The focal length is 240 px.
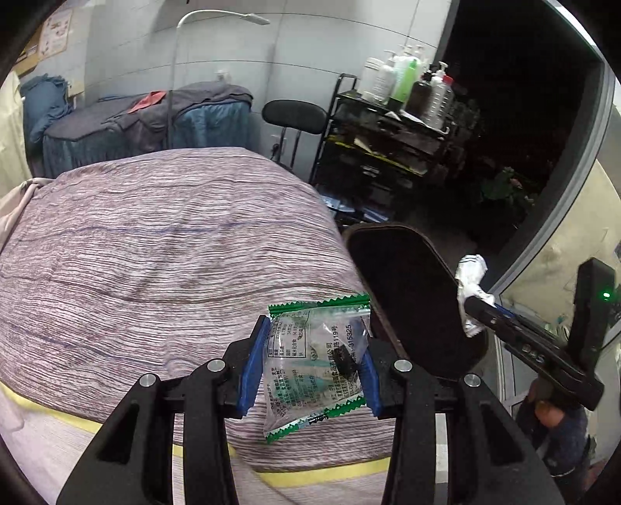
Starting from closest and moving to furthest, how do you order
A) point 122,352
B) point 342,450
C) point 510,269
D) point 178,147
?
1. point 342,450
2. point 122,352
3. point 178,147
4. point 510,269

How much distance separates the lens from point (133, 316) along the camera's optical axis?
0.646 feet

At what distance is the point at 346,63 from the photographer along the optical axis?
80.4cm

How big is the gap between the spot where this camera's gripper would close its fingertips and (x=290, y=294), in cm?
8.1

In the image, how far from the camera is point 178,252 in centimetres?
24.3

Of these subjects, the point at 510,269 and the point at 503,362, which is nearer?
the point at 503,362

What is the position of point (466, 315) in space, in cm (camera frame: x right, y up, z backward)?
(15.4, -5.4, -19.7)

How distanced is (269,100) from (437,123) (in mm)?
873

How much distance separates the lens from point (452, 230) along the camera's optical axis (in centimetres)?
194.9

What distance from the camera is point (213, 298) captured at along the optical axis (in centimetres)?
22.6

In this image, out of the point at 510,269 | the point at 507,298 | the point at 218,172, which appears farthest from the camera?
the point at 507,298

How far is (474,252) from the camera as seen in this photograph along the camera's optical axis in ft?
5.89

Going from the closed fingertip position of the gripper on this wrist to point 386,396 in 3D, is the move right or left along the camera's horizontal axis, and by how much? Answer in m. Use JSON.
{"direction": "right", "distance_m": 0.024}

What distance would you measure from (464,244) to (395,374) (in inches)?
87.71

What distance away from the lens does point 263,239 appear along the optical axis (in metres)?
0.24

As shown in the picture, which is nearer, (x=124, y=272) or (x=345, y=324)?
(x=345, y=324)

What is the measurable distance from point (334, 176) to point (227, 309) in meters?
0.63

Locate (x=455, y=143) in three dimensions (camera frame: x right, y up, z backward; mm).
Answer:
(1633, 1328, -2119)

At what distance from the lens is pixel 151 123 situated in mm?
537

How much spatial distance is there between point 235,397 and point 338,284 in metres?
0.17

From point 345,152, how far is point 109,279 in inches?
26.60

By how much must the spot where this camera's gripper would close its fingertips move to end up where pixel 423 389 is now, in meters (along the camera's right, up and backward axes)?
(0.036, -0.007, 0.068)

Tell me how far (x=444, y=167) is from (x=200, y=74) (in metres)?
2.61

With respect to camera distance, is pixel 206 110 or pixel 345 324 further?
pixel 206 110

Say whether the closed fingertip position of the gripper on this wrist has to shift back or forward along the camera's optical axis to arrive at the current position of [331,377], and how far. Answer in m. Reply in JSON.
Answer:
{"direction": "back", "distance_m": 0.037}

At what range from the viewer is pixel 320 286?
0.722 feet

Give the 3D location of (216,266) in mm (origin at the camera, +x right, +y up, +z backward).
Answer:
(-101, -6, -240)
